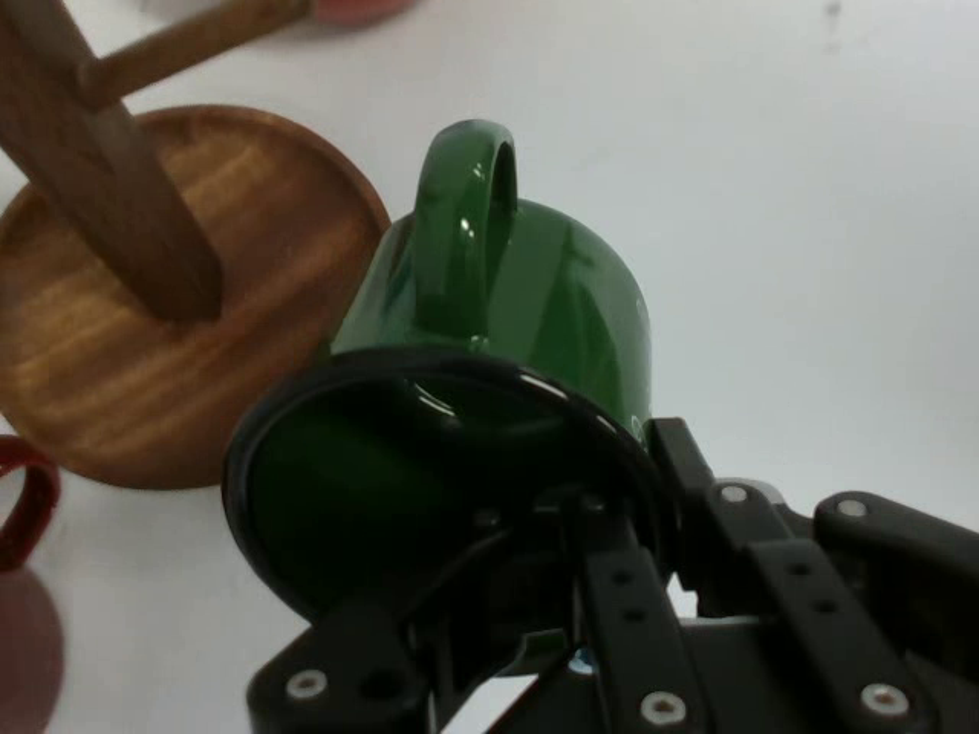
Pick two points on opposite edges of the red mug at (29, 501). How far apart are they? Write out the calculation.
Physical size ≈ 3.6 cm
Edges: (29, 445), (29, 554)
Size in the image = 554 - 445 = 109 px
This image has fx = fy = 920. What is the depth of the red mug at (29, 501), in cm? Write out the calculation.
Depth = focal length · physical size / size in the image = 920 · 3.6 / 109 = 30.4 cm
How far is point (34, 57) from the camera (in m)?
0.17
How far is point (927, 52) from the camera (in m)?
0.37
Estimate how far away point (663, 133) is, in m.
0.35
